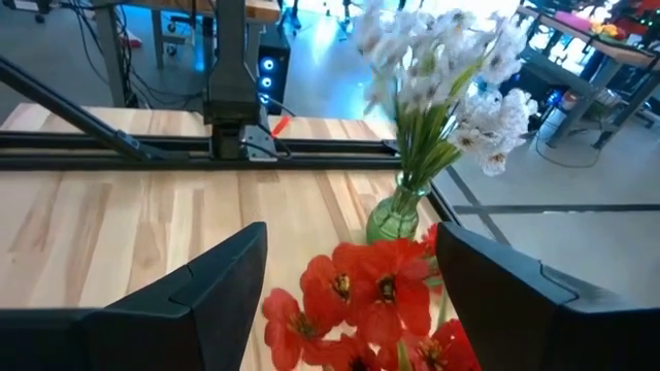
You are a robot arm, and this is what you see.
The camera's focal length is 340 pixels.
Judging from the image, how far is the red flowers at pixel [373, 302] from the spot at [69, 176], in cm? A rough figure will do.
About 57 cm.
Tell which is farther away: the red flowers at pixel [373, 302] or the spot at [632, 180].
The spot at [632, 180] sits farther back.
Who's farther from the camera here, the spot at [448, 261] or the spot at [244, 92]?
I'd go with the spot at [244, 92].
the spot at [69, 176] further from lens than the spot at [638, 30]
Answer yes or no.
no
Which is closer: the spot at [278, 136], the spot at [507, 307]?
The closer one is the spot at [507, 307].
Could you tell me how far apart the spot at [507, 307] and the spot at [632, 180] really are, in cm? A rough figure will do.
374 cm or so.
